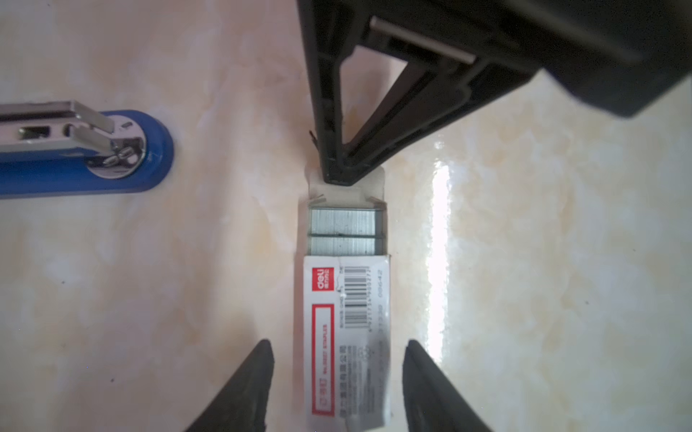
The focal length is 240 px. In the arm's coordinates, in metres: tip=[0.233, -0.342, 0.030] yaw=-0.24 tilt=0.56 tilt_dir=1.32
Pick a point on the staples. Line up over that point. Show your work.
Staples: at (342, 232)
Spot straight below the gripper: (335, 340)
Offset right in the image ~ 0.004 m
Offset up in the image ~ 0.046 m
Image right, in the arm's axes = (cos(yaw), sin(yaw)) = (cos(-0.24), sin(-0.24)) = (0.971, -0.238)
Image up, in the arm's axes = (-sin(yaw), cos(yaw)) = (0.238, 0.971)
Move = offset right * image right + offset up * image up = 0.004 * (0.971, -0.238) + 0.046 * (0.238, 0.971) = (0.015, 0.044) m
Goal = tip + move = (0.233, -0.342) + (0.015, 0.044) = (0.248, -0.298) m
Length of the move = sqrt(0.015**2 + 0.044**2) = 0.046 m
Lined up before the move (within 0.02 m)? 0.046 >= 0.02, so no
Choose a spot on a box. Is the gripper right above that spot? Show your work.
Box: at (347, 336)
Spot straight below the gripper: (335, 340)
Offset right in the image ~ 0.006 m
Offset up in the image ~ 0.001 m
Image right, in the arm's axes = (cos(yaw), sin(yaw)) = (cos(-0.24), sin(-0.24)) = (0.971, -0.238)
Image up, in the arm's axes = (-sin(yaw), cos(yaw)) = (0.238, 0.971)
Move = offset right * image right + offset up * image up = 0.006 * (0.971, -0.238) + 0.001 * (0.238, 0.971) = (0.006, 0.000) m
Goal = tip + move = (0.233, -0.342) + (0.006, 0.000) = (0.239, -0.342) m
Length of the move = sqrt(0.006**2 + 0.000**2) = 0.006 m
Lined up (within 0.02 m)? 0.006 < 0.02, so yes
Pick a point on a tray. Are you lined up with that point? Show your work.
Tray: at (346, 197)
Spot straight below the gripper: (335, 340)
Offset right in the image ~ 0.006 m
Offset up in the image ~ 0.062 m
Image right, in the arm's axes = (cos(yaw), sin(yaw)) = (cos(-0.24), sin(-0.24)) = (0.971, -0.238)
Image up, in the arm's axes = (-sin(yaw), cos(yaw)) = (0.238, 0.971)
Move = offset right * image right + offset up * image up = 0.006 * (0.971, -0.238) + 0.062 * (0.238, 0.971) = (0.021, 0.059) m
Goal = tip + move = (0.233, -0.342) + (0.021, 0.059) = (0.254, -0.283) m
Length of the move = sqrt(0.021**2 + 0.059**2) = 0.063 m
Lined up (within 0.02 m)? 0.063 >= 0.02, so no
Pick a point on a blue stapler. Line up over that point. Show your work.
Blue stapler: at (74, 149)
Spot straight below the gripper: (335, 340)
Offset right in the image ~ -0.107 m
Offset up in the image ~ 0.077 m
Image right, in the arm's axes = (cos(yaw), sin(yaw)) = (cos(-0.24), sin(-0.24)) = (0.971, -0.238)
Image up, in the arm's axes = (-sin(yaw), cos(yaw)) = (0.238, 0.971)
Move = offset right * image right + offset up * image up = -0.107 * (0.971, -0.238) + 0.077 * (0.238, 0.971) = (-0.086, 0.100) m
Goal = tip + move = (0.233, -0.342) + (-0.086, 0.100) = (0.147, -0.242) m
Length of the move = sqrt((-0.086)**2 + 0.100**2) = 0.132 m
Lined up before the move (within 0.02 m)? 0.132 >= 0.02, so no
